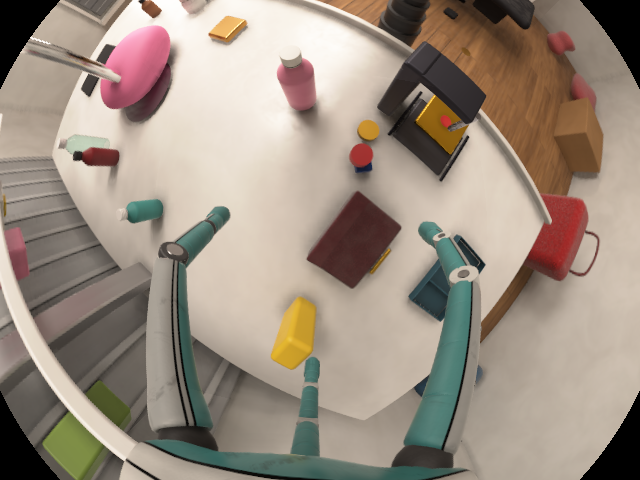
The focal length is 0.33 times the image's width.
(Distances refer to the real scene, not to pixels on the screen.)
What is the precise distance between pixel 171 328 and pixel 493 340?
2.277 m

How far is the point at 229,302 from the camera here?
0.539m

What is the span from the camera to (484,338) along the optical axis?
1.450 m

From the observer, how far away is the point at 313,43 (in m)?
0.381

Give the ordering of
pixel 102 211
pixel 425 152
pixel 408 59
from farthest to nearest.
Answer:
pixel 102 211 > pixel 425 152 > pixel 408 59

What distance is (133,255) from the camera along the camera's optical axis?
1.711 feet

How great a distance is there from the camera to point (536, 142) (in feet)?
3.398

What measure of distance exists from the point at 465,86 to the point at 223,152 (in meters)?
0.521

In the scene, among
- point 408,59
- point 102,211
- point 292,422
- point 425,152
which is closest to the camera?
point 408,59

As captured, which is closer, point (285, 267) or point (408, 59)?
point (408, 59)

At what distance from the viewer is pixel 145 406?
1.020 ft

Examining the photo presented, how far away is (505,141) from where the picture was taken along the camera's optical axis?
0.387m

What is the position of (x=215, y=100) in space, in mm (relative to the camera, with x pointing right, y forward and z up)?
(-269, 420, 359)

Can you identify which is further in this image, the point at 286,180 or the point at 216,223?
the point at 286,180

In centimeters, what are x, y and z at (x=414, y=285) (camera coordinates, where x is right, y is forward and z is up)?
(24.8, 51.3, -11.9)

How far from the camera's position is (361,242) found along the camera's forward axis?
1.445 ft

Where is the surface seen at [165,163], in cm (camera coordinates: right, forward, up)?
(-42.9, 45.7, 21.3)

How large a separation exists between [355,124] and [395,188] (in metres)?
0.174

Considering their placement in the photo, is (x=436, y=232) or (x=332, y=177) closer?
(x=436, y=232)

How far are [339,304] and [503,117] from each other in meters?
1.857

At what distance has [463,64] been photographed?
95.4 cm

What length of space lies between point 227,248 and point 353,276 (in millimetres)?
316

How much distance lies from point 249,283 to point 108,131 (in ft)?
2.576
